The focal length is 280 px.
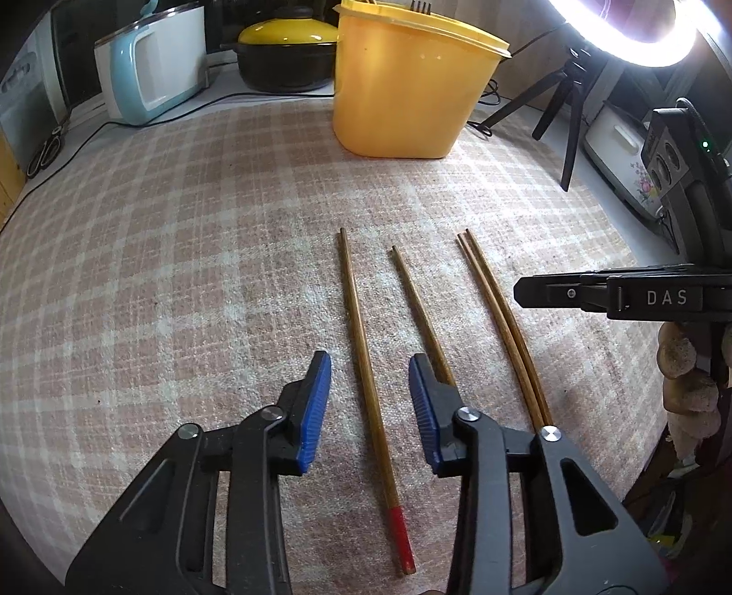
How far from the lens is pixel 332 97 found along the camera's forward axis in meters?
0.30

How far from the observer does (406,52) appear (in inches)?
5.69

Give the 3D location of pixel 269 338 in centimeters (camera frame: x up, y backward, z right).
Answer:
(-2.8, -15.0, -5.5)

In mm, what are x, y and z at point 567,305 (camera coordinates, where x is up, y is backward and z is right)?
(-9, -127, 110)

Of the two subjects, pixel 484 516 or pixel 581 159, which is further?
pixel 581 159

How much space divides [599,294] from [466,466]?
0.11 m

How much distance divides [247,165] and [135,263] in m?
0.12

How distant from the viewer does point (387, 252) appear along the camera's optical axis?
7.59 inches

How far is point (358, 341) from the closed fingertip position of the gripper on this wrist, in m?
0.03

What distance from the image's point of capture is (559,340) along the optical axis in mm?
184

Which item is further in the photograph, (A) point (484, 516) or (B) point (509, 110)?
(B) point (509, 110)

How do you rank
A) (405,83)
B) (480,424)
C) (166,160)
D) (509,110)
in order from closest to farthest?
(480,424) → (405,83) → (166,160) → (509,110)

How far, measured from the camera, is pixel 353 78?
175 millimetres

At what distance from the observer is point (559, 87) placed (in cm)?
24.5

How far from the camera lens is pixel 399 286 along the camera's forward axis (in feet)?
0.60

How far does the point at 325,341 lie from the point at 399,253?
79 millimetres

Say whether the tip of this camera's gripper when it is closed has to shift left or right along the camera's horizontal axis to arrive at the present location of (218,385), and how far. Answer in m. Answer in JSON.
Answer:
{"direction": "left", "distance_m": 0.080}

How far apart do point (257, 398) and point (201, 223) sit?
0.13 metres

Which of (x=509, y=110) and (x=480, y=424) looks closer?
(x=480, y=424)

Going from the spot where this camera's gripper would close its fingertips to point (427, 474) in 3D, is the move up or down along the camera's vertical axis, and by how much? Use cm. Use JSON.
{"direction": "down", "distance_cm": 6.7}

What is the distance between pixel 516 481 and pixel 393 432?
0.09 m

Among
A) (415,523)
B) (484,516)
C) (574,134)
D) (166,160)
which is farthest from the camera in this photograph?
(574,134)

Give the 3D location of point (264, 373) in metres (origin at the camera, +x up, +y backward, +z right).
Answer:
(-0.045, -0.140, -0.055)

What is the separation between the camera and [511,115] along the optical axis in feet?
1.34

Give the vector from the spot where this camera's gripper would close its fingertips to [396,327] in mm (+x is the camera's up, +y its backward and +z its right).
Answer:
(12, -37, 18)

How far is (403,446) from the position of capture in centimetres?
13.4

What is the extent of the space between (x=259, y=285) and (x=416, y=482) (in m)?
0.15
